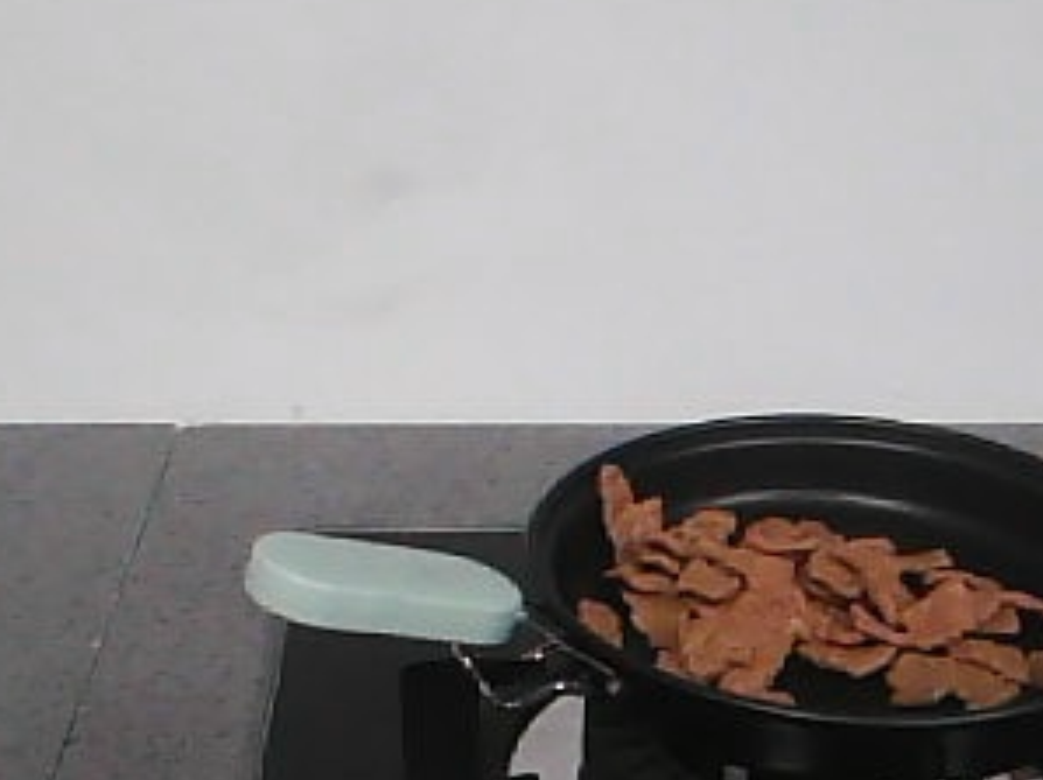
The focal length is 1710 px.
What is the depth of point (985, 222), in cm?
69.3
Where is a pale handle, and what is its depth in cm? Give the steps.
Location: (306, 575)
Edges: (246, 571), (524, 608)
Size in the image = sqrt((524 - 246)^2 + (608 - 571)^2) = 280 px
Real size ≈ 6.5 cm
Distance from the camera = focal length * real size / size in the image = 1710 * 6.5 / 280 = 39.7 cm
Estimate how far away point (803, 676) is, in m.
0.434
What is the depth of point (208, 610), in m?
0.587
